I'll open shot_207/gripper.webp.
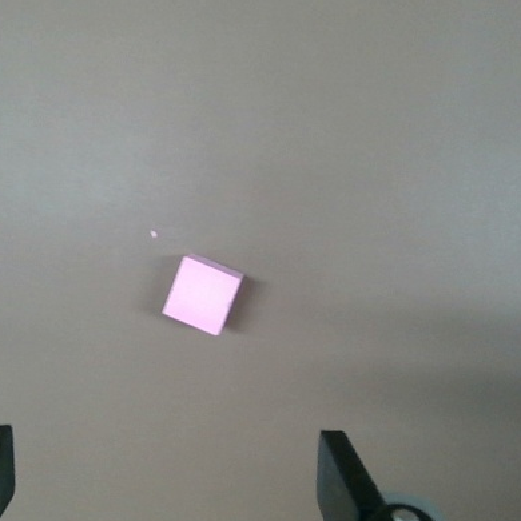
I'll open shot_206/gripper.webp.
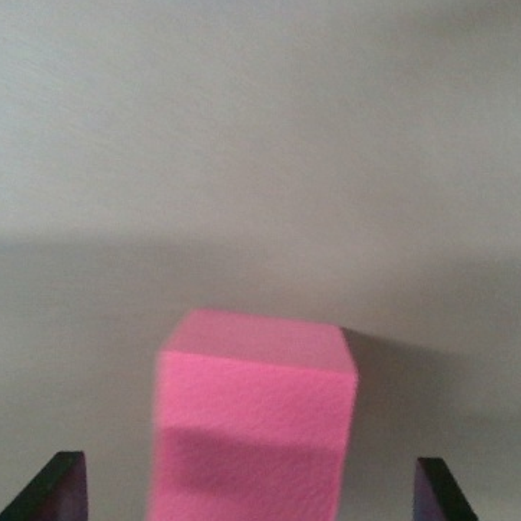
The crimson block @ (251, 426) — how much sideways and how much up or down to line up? 0.0 cm to the left, 1.6 cm up
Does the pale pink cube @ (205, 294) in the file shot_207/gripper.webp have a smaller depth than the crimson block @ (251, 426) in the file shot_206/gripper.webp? No
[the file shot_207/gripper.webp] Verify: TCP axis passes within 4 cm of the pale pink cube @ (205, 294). Yes
